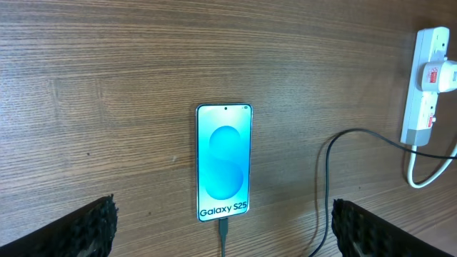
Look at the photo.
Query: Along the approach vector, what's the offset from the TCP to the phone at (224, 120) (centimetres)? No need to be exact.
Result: 18
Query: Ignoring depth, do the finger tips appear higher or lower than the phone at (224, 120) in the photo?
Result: lower
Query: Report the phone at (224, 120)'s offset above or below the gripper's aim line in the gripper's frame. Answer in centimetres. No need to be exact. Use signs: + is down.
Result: 4
